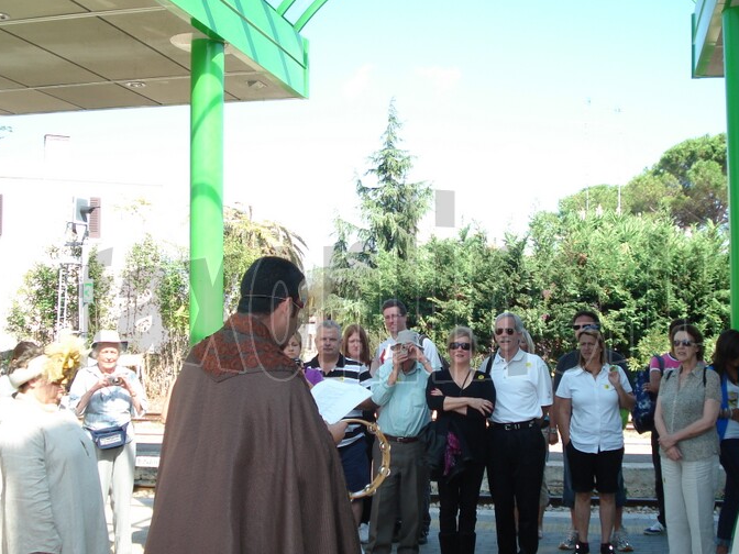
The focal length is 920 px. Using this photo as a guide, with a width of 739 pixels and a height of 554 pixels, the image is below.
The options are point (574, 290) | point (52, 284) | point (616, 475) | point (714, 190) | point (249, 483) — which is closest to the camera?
point (249, 483)

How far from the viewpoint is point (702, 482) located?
6778 mm

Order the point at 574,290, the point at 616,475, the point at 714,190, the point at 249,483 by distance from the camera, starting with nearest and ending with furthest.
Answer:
1. the point at 249,483
2. the point at 616,475
3. the point at 574,290
4. the point at 714,190

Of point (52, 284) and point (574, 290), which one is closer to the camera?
point (574, 290)

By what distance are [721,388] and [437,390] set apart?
2.30 metres

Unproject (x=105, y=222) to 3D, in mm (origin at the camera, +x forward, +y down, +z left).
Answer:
(33698, -1970, 9578)

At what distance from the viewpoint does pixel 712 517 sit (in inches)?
266

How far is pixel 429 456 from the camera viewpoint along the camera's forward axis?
7234 mm

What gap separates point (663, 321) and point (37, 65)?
1521 centimetres

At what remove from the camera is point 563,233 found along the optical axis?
75.7 feet

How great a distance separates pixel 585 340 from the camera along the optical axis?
24.7 feet

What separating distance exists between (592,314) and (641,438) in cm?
872

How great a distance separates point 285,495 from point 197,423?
420 millimetres

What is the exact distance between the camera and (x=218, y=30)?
8977mm

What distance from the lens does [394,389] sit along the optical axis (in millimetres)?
7579

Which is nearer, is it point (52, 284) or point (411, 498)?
point (411, 498)

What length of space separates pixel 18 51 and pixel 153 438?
8.71 meters

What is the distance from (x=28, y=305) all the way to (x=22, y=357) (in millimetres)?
25486

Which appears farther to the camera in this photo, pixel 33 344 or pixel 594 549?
pixel 594 549

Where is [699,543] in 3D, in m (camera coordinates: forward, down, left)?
(6.71, 1.97, -2.44)

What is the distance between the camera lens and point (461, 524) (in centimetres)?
718

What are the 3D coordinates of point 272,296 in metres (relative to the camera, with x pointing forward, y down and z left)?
(3.61, 0.08, 0.38)

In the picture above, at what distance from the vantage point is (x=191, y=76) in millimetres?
9382
